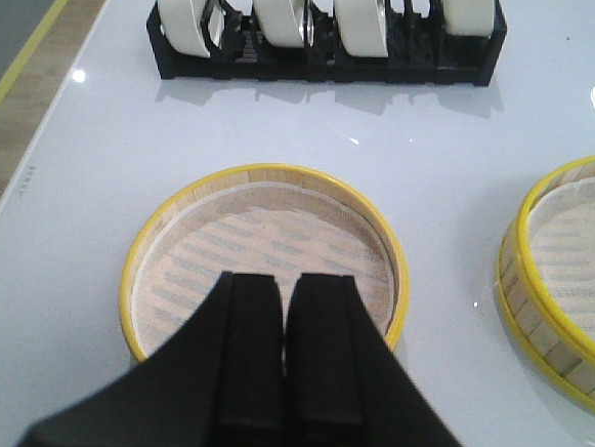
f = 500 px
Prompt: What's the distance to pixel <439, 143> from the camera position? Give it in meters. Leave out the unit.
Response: 0.548

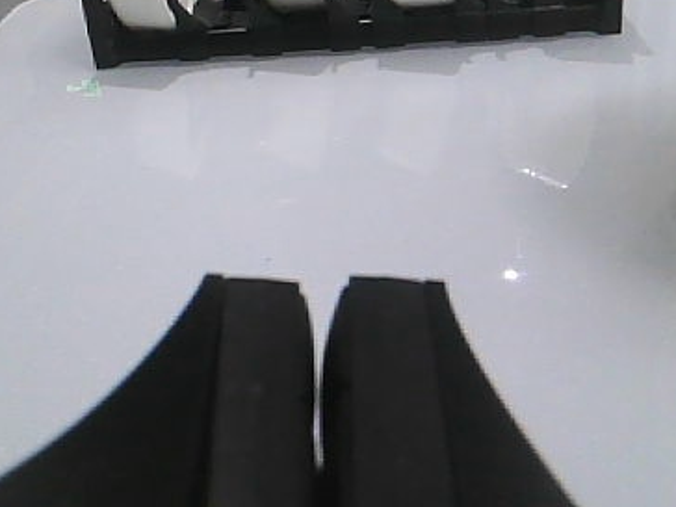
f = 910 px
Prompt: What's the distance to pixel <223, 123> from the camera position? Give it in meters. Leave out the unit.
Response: 0.595

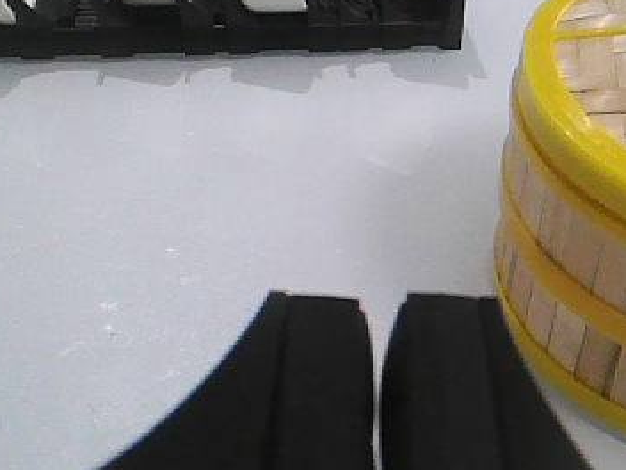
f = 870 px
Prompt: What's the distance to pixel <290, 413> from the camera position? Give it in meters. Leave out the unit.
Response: 0.091

